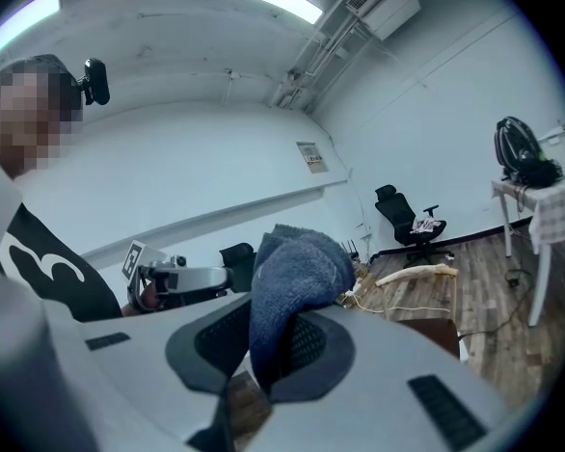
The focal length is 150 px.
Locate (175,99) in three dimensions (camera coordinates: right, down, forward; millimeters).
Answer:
(-1254, -1563, 1148)

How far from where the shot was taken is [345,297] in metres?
1.559

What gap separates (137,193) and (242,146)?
47.65 inches

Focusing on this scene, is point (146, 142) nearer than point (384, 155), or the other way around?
point (146, 142)

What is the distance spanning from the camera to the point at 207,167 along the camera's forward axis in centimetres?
128.3

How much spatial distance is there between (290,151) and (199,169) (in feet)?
4.057

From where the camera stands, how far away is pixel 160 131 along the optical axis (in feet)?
3.521

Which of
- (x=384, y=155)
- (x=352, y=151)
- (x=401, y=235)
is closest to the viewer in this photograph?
(x=401, y=235)

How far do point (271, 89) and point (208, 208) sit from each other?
200.7 centimetres

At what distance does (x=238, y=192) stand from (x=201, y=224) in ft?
1.564

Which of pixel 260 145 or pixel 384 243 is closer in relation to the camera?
pixel 260 145

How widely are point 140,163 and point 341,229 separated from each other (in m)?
2.632

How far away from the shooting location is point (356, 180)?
2.350 m

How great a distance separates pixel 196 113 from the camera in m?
1.317

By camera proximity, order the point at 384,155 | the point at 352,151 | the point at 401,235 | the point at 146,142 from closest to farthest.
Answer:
1. the point at 146,142
2. the point at 401,235
3. the point at 384,155
4. the point at 352,151

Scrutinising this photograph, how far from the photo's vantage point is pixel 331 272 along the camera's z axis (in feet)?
0.263

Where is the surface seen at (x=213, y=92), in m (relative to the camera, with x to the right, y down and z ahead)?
(-0.834, -1.732, 1.333)

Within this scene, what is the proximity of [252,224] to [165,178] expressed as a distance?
0.973 meters

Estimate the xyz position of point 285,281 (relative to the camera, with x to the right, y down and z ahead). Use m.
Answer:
(0.002, 0.031, 0.077)

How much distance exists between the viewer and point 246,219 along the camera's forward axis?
150.2 cm

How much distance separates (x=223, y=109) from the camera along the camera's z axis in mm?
1519

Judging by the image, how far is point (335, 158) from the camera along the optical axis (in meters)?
2.378

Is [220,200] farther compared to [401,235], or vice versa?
[401,235]
